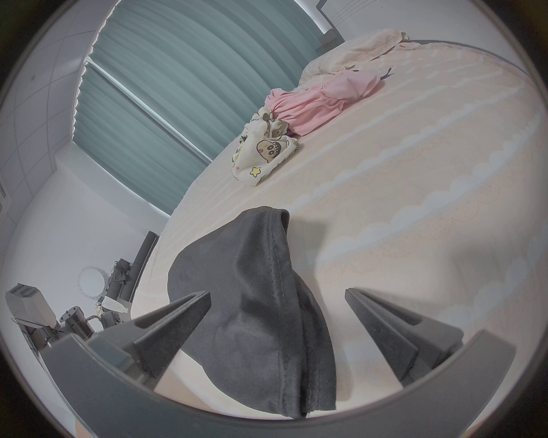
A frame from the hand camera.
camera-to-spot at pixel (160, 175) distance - 179.2 cm
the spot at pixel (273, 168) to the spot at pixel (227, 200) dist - 15.7 cm
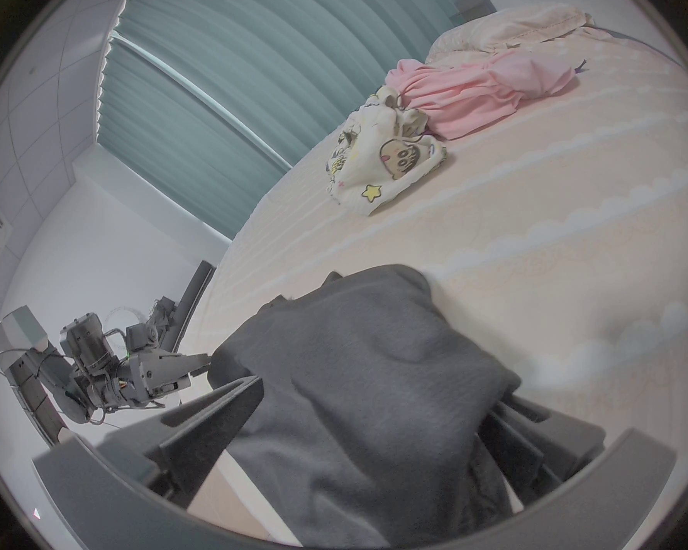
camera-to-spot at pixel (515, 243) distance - 10.1 cm
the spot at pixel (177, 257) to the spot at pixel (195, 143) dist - 142.1 cm
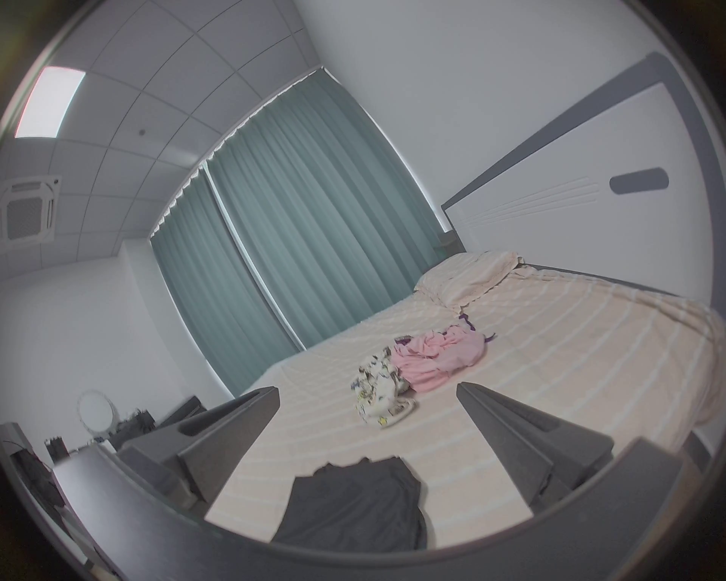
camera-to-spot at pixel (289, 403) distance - 83.7 cm
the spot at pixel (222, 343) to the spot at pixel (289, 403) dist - 194.2 cm
